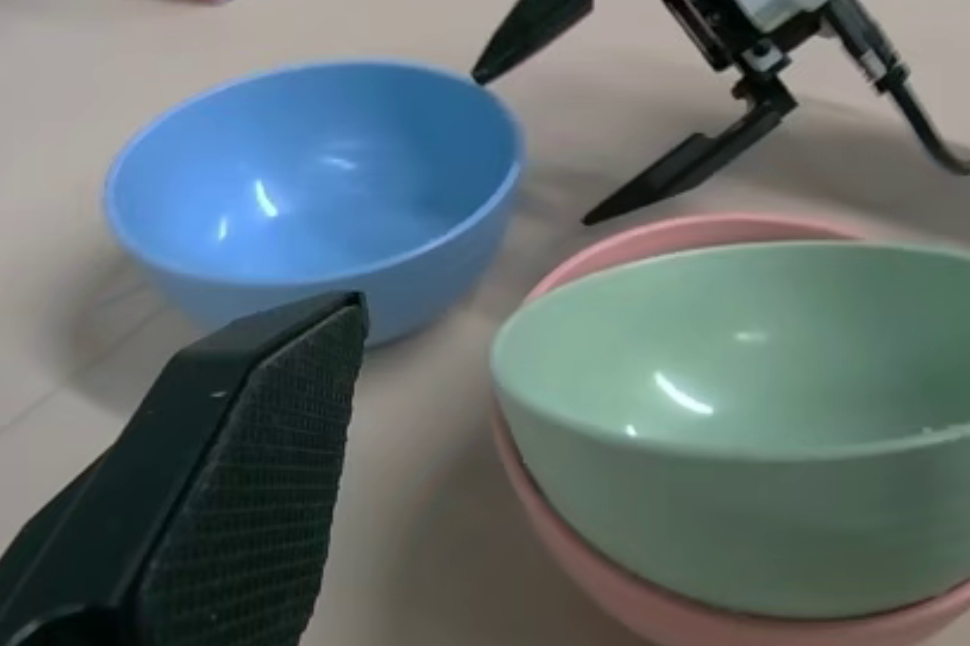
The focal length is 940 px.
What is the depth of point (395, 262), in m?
0.279
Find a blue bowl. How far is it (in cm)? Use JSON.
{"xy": [364, 176], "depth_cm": 38.0}
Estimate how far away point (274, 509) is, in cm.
7.4
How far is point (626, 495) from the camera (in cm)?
17.9
